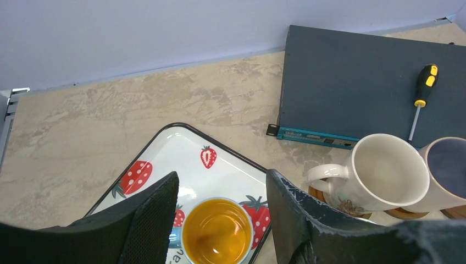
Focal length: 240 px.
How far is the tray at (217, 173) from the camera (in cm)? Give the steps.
Actual size ≈ 16.9 cm
Edge pixels: (177, 226), (205, 134)
Size in the image = √((205 − 177)² + (226 − 134)²) = 96 px
Distance = focal length × actual size / size in the image = 240 × 16.9 / 96 = 42.2 cm
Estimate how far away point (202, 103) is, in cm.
50.5
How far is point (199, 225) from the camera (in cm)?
29.6
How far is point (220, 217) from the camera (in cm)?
30.2
